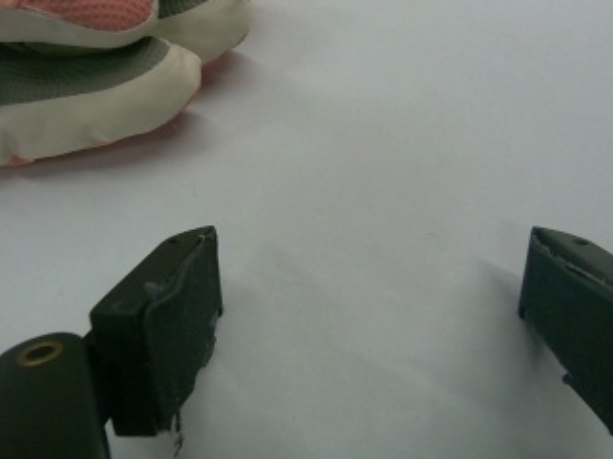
From this vantage point, how far off is pixel [334, 320]? A rough figure will do. Answer in a sentence.
I'd say 4 inches.
From this vantage point, how far off is pixel [430, 155]? A rough figure will do. Answer in a sentence.
I'd say 5 inches.
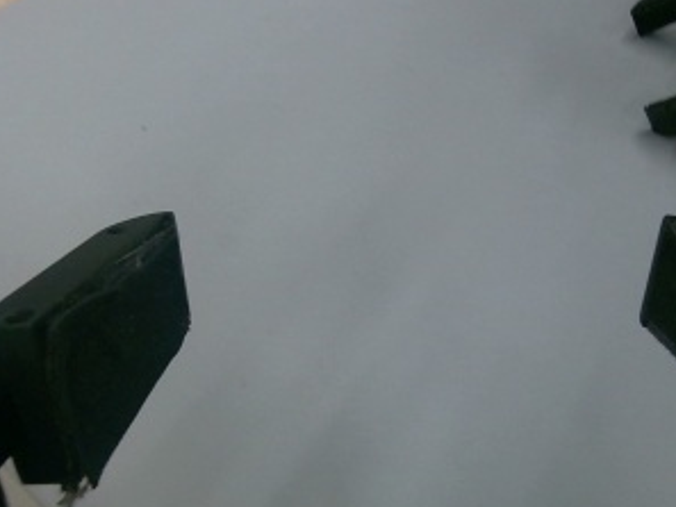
From this vantage point, how far off is pixel [251, 480]? A rough figure will do. Answer in a sentence.
I'd say 8 inches.
From this vantage point, how far off is pixel [576, 467]? A rough figure will do. Answer in a sentence.
I'd say 8 inches.
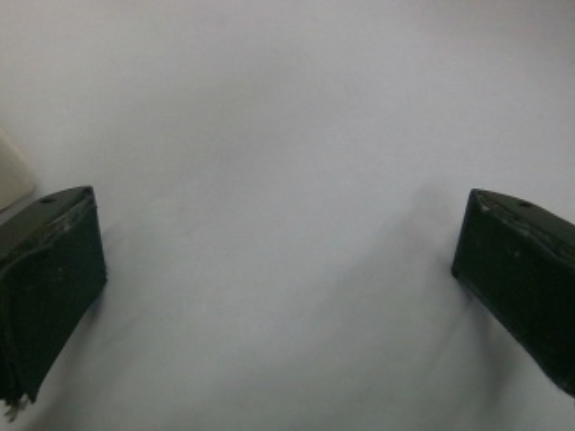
From this vantage point, how far off is pixel [302, 295]? A rough figure will do. Answer in a sentence.
I'd say 4 inches.
From this vantage point, how far off is pixel [63, 22]? A rough figure will do. Answer in a sentence.
I'd say 5 inches.
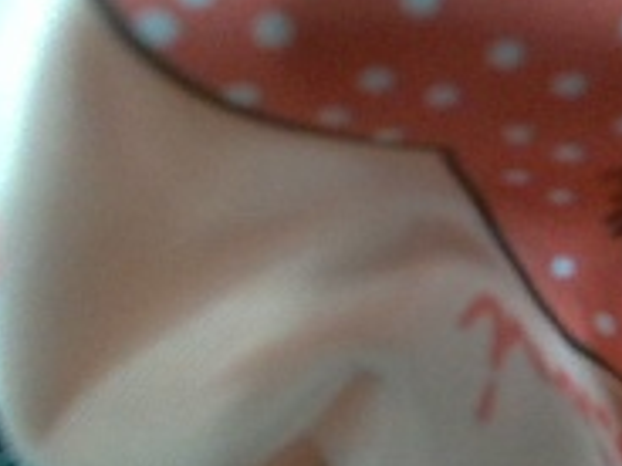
From this vantage point, how far off is pixel [136, 315]? A rough figure will do. Answer in a sentence.
I'd say 2 inches.
From this vantage point, how far off is pixel [130, 241]? A rough figure will do. Answer in a sentence.
I'd say 2 inches.
